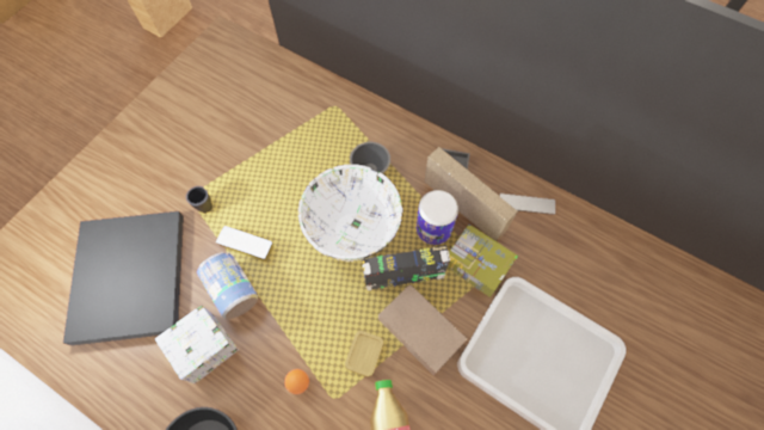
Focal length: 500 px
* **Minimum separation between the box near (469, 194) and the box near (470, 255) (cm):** 2
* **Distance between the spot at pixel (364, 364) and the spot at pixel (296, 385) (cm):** 13
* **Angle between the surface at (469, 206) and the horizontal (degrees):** 90
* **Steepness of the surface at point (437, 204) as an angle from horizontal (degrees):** 0
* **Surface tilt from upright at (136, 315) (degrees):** 90
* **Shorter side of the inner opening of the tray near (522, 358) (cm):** 20
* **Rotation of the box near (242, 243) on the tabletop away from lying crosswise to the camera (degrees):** 19
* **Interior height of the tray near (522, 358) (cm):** 3
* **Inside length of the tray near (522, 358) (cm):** 23
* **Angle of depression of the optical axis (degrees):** 65
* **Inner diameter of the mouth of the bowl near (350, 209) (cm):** 19
